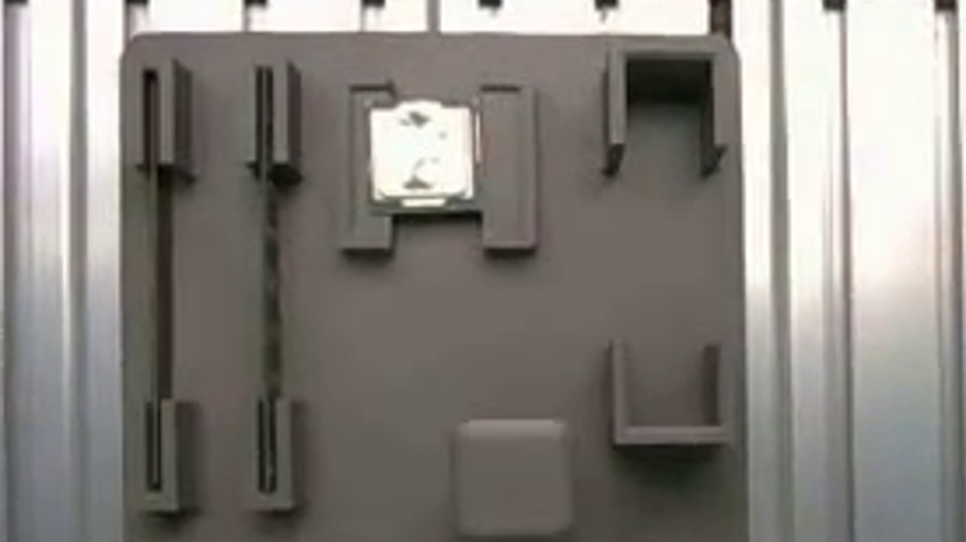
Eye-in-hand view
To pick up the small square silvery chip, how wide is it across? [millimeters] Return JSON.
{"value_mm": 35}
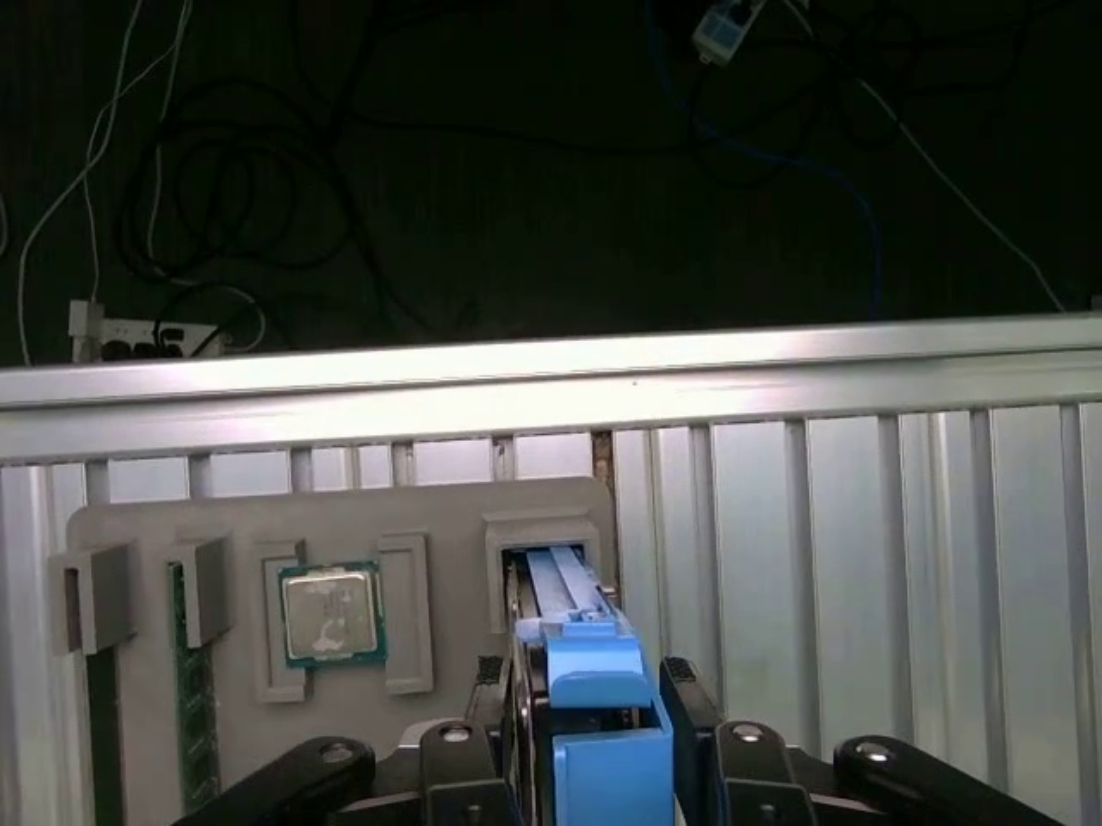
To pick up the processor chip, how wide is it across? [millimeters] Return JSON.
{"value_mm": 34}
